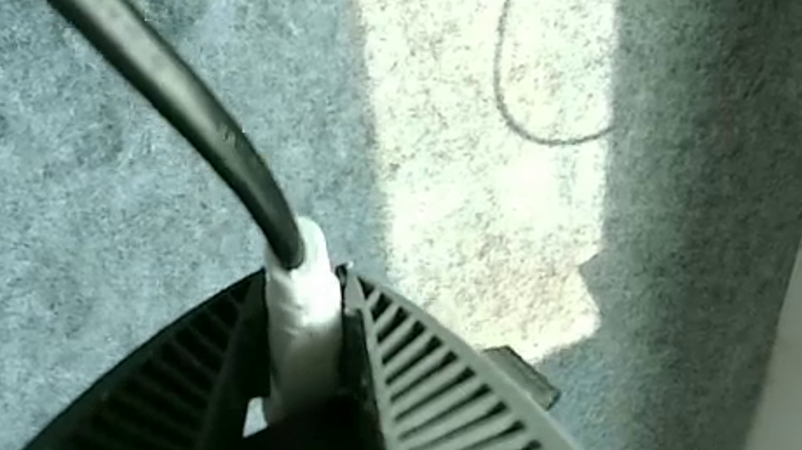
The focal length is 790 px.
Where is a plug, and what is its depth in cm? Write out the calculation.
Location: (302, 335)
Edges: (268, 319), (340, 320)
Size in pixels = sqrt((340 - 268)^2 + (320 - 319)^2) = 72 px
Real size: about 1.1 cm
Depth = focal length * real size / size in pixels = 790 * 1.1 / 72 = 12.1 cm
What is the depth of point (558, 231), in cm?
36.7
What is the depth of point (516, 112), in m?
0.316
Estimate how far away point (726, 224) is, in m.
0.422
